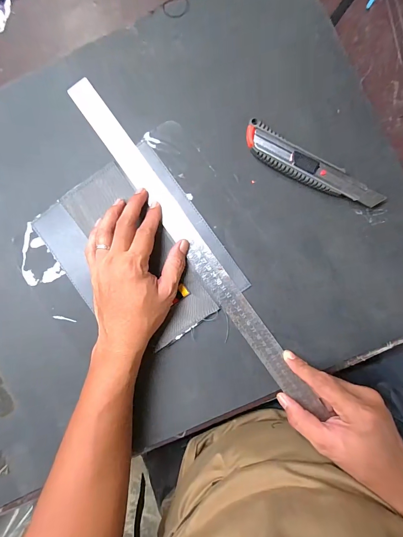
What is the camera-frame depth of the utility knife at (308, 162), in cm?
32.5
